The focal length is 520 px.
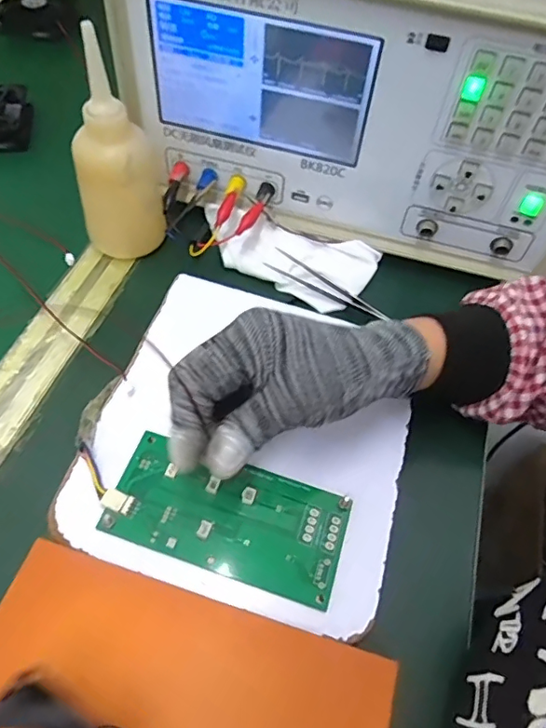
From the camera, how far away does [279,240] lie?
1.410ft

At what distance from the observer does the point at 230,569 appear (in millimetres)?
289

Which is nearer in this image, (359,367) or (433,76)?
(359,367)

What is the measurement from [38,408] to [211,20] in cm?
28.3

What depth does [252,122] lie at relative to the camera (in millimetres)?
390

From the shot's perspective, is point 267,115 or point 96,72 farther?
point 267,115

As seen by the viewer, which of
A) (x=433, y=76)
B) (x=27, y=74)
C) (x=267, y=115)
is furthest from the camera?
(x=27, y=74)

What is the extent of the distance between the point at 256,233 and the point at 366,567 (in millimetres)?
272

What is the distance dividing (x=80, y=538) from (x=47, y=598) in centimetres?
3.4

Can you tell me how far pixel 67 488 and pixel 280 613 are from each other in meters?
0.141

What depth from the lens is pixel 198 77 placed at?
37.6 cm

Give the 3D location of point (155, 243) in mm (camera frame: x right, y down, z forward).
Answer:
(-96, -98, 426)

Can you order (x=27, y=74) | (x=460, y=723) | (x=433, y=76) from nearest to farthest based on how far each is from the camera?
1. (x=460, y=723)
2. (x=433, y=76)
3. (x=27, y=74)

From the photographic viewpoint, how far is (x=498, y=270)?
1.391 ft

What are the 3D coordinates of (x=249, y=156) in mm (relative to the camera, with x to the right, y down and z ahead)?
(-19, -164, 414)

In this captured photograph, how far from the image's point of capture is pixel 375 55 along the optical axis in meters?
0.331

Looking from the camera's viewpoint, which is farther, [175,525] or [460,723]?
[175,525]

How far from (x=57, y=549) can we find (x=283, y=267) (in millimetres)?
260

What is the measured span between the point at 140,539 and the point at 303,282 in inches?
9.01

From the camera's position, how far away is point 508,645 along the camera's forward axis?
23.6 centimetres

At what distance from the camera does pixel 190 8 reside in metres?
0.341

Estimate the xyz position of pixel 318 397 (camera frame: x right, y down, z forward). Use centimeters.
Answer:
(2.3, 1.7, 26.4)

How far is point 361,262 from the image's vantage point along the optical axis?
0.430 metres
